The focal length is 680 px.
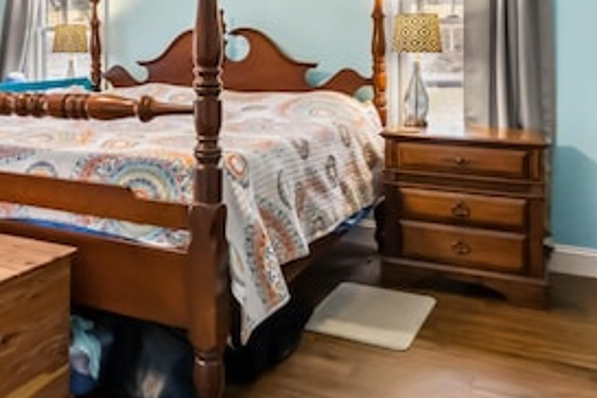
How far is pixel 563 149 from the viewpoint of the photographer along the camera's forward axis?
3.92 meters

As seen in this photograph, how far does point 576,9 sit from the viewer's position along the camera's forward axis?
12.4 feet

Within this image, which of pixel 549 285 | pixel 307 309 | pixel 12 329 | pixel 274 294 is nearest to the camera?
pixel 12 329

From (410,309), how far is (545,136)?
1140 millimetres

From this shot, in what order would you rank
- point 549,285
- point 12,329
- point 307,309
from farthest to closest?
point 549,285, point 307,309, point 12,329

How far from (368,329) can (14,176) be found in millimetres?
1600

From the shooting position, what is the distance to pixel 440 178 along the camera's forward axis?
11.3 feet

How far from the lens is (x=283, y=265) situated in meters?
2.47

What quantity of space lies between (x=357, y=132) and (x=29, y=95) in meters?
1.78

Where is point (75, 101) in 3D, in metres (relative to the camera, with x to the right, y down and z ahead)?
(-0.70, -0.30, 2.04)

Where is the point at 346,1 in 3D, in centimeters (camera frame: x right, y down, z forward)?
(28, -121, 414)

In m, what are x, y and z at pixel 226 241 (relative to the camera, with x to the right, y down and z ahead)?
(-0.22, 0.12, 2.01)

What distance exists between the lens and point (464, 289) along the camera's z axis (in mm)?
3596

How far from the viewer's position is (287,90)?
4.26m

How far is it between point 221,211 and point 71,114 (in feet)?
1.92

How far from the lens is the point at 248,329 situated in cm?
211

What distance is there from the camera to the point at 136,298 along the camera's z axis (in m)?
2.08

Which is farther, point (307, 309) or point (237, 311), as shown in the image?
point (307, 309)

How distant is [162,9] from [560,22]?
2451 millimetres

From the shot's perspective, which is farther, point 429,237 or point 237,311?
point 429,237

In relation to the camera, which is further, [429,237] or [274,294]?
[429,237]

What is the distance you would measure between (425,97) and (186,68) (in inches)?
61.7

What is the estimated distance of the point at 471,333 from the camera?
3066 mm
